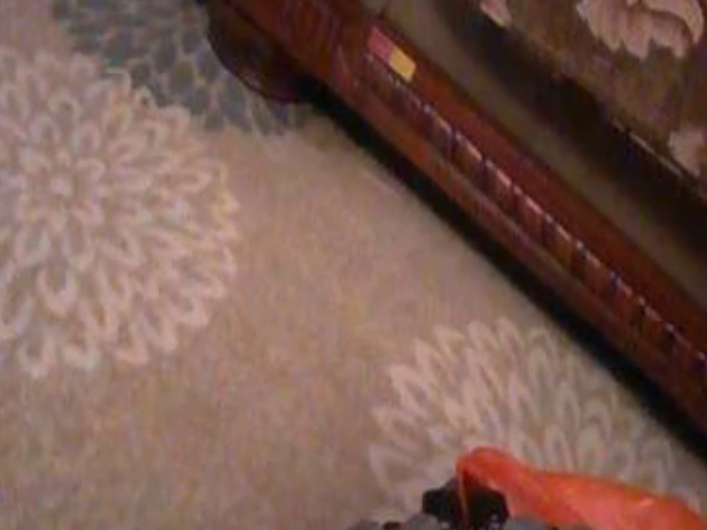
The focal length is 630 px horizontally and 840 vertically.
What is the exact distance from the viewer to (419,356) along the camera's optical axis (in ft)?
2.226

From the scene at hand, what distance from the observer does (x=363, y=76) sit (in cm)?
71.3

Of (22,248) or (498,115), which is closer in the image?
(22,248)

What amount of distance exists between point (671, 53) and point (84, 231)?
52.3cm

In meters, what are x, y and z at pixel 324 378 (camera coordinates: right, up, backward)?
(-0.026, -0.082, -0.613)

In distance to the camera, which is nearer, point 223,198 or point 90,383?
point 90,383

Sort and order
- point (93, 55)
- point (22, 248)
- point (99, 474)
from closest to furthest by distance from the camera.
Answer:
1. point (99, 474)
2. point (22, 248)
3. point (93, 55)

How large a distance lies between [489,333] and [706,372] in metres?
0.243

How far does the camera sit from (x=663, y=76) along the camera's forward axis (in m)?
0.497

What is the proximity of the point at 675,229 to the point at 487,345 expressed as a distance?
228 mm

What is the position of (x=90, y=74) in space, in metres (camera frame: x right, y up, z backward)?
(-0.279, 0.153, -0.723)

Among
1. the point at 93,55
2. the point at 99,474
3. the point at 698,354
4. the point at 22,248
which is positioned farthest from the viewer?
the point at 93,55

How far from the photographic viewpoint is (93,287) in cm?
57.5

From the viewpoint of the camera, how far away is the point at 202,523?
494 millimetres

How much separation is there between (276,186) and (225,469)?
0.945ft

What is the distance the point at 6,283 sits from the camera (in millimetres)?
546

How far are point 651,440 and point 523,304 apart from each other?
0.672 ft

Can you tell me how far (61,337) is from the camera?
53.6 cm

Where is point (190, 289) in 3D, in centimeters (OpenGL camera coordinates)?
(-14.9, -1.7, -61.3)

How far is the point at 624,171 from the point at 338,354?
324 millimetres

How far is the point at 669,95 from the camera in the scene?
50.0 cm

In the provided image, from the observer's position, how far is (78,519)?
46.4 centimetres
